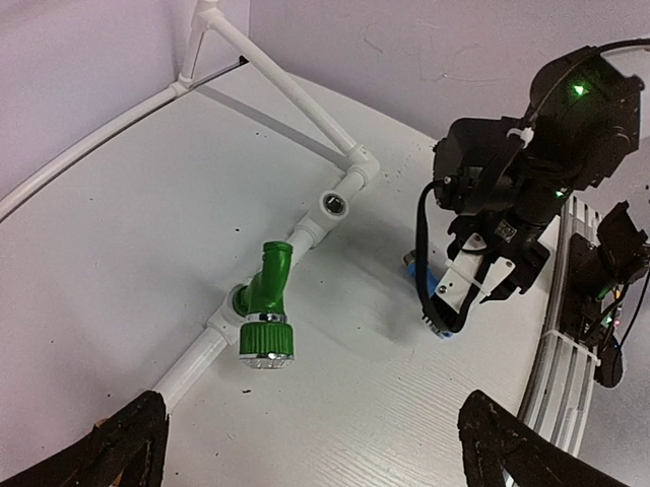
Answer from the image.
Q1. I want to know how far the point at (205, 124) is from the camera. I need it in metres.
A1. I'd say 0.536m.

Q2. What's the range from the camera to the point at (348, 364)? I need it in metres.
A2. 0.332m from the camera.

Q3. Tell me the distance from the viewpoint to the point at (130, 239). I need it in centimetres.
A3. Maybe 38.9cm.

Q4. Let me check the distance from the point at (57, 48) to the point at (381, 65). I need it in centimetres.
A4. I get 55.1cm.

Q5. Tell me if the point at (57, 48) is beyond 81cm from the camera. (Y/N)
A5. N

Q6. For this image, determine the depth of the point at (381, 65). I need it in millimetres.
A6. Looks like 579mm.

